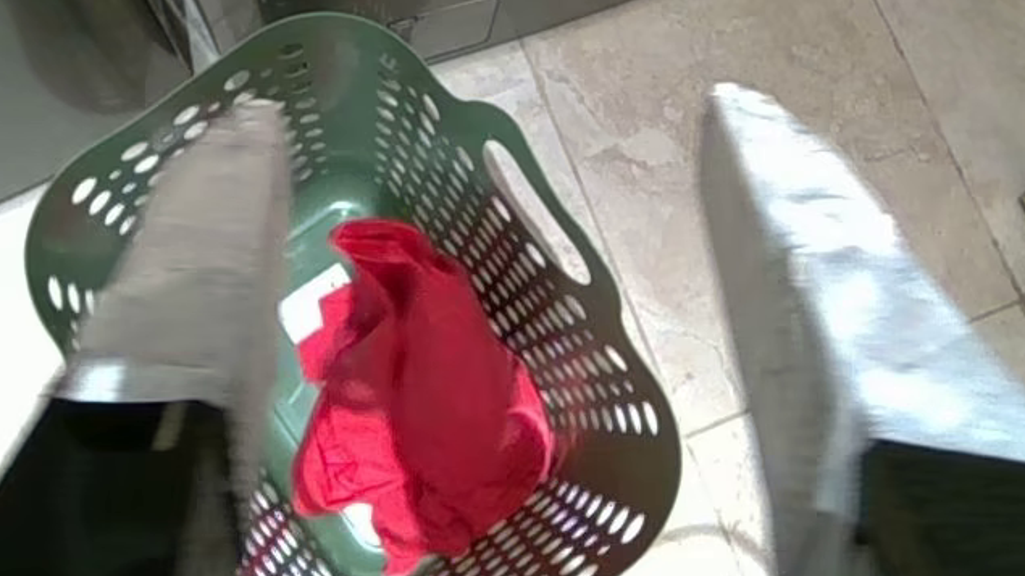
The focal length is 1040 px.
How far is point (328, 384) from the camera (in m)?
0.796
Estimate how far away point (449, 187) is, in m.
0.737
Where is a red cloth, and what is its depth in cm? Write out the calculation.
Pixel: (428, 442)
Edges: (324, 300), (472, 540)
Size in pixels = √((472 - 324)² + (540 - 300)²) = 282 px
True size ≈ 21.7 cm
Depth = focal length × true size / size in pixels = 1040 × 21.7 / 282 = 80.0 cm
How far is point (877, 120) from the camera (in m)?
0.964
